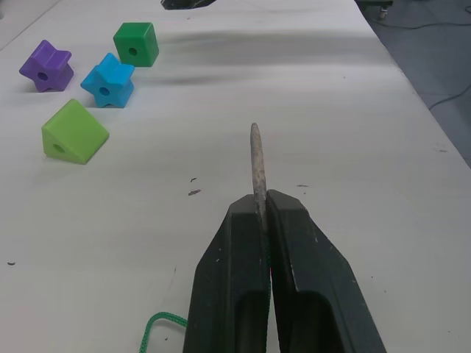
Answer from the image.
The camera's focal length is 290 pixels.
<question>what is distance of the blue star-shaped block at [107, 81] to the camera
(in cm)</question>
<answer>Somewhere near 20.9 centimetres.</answer>
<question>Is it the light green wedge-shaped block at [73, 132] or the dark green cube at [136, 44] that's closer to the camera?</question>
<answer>The light green wedge-shaped block, it seems.</answer>
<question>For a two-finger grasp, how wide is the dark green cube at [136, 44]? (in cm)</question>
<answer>It measures about 3.8 centimetres.</answer>
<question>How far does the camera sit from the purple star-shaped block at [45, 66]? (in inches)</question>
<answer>I'd estimate 9.1 inches.</answer>
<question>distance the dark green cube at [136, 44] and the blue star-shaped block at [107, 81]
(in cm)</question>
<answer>I'd say 6.3 centimetres.</answer>
